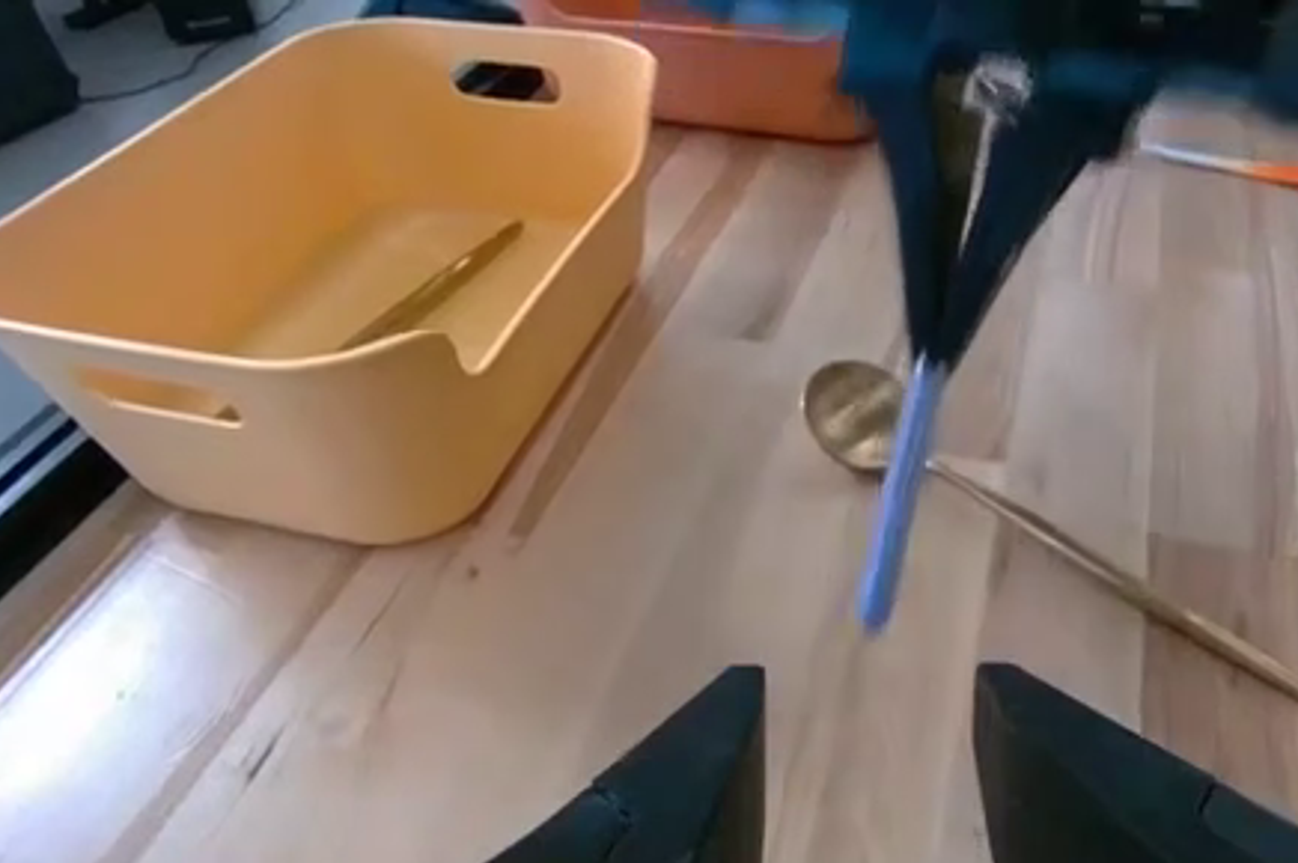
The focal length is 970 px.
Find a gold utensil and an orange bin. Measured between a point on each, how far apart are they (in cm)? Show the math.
Gold utensil: at (445, 281), depth ~ 37.2 cm
Orange bin: at (305, 269), depth ~ 37.3 cm
Offset across the image ~ 5.6 cm
Depth offset = 37.3 - 37.2 = 0.1 cm
Distance = sqrt(offset across the image**2 + depth offset**2) = sqrt(5.6**2 + 0.1**2) = 5.6 cm
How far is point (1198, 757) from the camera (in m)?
0.236
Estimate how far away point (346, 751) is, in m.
0.243
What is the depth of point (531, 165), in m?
0.382
